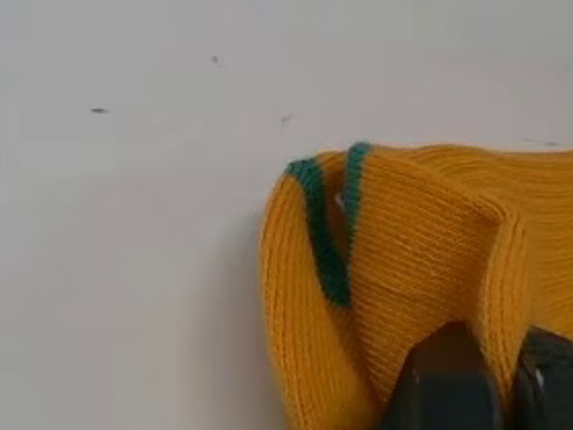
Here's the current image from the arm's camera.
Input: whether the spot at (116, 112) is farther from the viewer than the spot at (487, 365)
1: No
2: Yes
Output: 2
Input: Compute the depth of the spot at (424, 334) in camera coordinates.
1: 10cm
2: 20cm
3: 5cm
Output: 1
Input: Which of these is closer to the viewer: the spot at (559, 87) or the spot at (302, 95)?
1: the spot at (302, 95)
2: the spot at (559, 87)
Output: 1
